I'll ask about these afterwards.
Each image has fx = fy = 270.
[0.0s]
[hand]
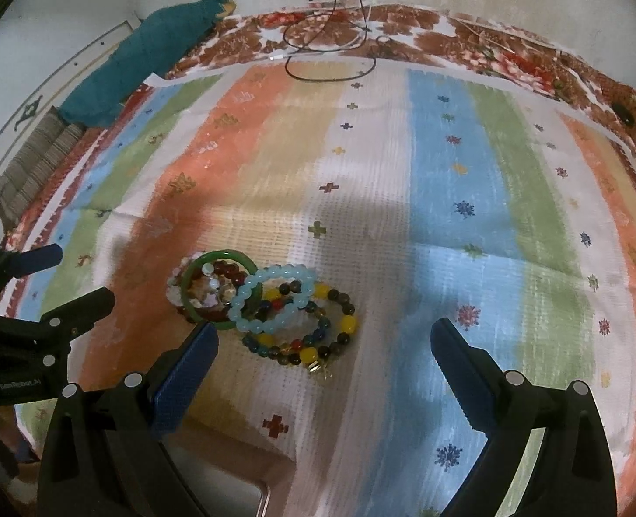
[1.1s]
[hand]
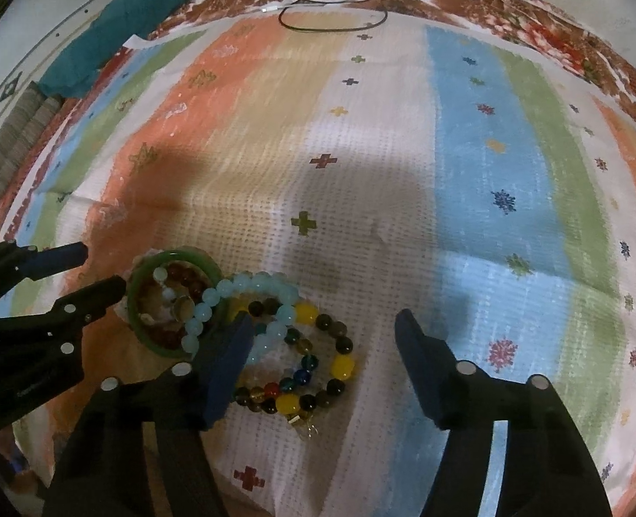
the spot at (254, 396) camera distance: 14 centimetres.
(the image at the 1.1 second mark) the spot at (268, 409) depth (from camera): 14 centimetres.
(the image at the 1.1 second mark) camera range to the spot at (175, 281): 18 centimetres.
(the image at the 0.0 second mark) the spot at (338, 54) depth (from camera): 46 centimetres.
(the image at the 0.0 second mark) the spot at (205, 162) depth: 33 centimetres.
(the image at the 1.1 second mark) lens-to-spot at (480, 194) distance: 17 centimetres.
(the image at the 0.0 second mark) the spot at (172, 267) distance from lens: 26 centimetres.
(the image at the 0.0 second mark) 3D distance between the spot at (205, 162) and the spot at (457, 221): 32 centimetres.
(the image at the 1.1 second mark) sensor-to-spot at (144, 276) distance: 17 centimetres.
